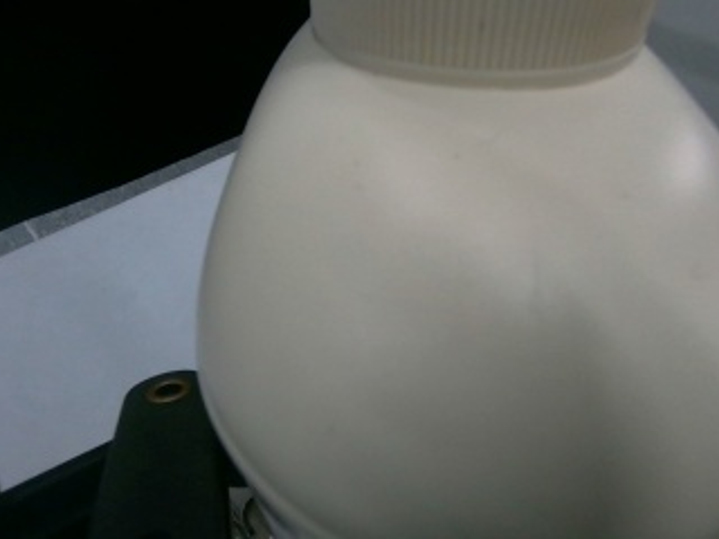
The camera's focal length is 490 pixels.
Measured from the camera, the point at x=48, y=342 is 0.286 m away.
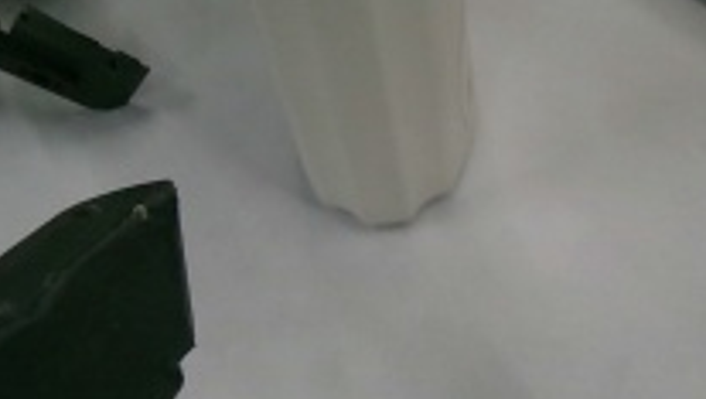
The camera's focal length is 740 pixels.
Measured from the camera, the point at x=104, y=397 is 0.075 m away.
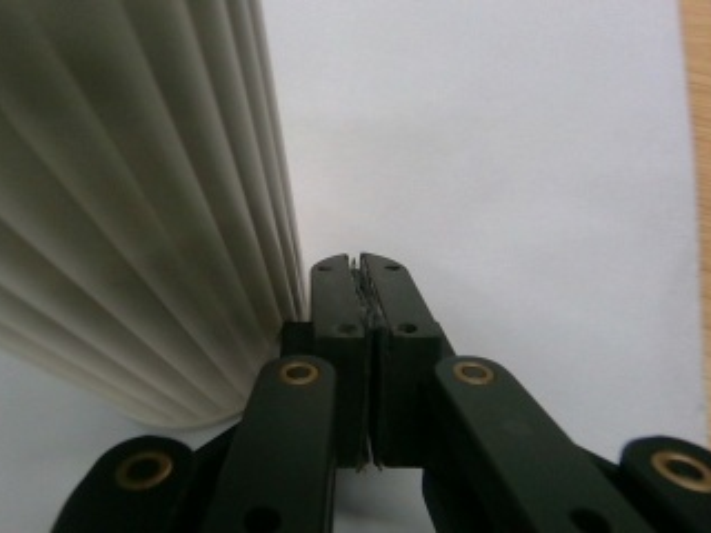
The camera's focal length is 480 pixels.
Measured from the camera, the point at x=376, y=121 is 0.144 m away.
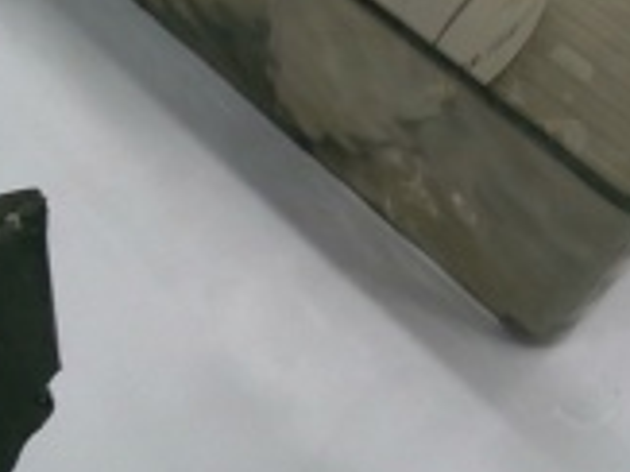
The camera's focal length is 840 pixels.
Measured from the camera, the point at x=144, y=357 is 0.214 m away.
